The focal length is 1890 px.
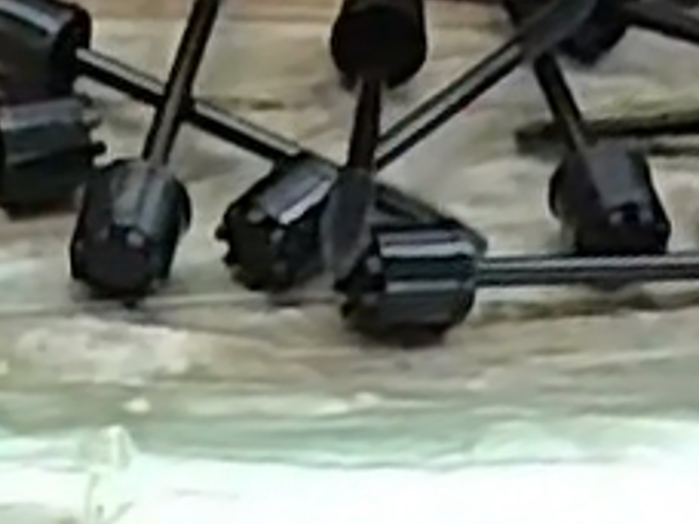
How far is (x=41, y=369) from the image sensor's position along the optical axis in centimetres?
24.3

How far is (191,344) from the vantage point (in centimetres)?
25.4

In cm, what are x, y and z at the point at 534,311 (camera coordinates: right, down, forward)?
(2.6, 0.7, 27.4)

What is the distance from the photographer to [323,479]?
0.216 metres

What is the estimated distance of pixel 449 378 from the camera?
25.5 cm

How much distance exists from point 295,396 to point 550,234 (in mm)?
63

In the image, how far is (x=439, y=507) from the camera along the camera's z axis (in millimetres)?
219

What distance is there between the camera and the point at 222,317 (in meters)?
0.263

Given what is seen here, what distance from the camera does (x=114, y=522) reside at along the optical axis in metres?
0.207

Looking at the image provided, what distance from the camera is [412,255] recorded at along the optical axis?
258 mm

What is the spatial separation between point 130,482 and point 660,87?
0.150 meters

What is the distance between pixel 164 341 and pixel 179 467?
44 mm

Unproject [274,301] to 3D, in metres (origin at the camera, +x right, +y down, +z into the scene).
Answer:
(-0.011, 0.006, 0.268)

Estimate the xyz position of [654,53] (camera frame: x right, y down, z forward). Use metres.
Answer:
(0.052, -0.036, 0.335)

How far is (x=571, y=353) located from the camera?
26.4cm
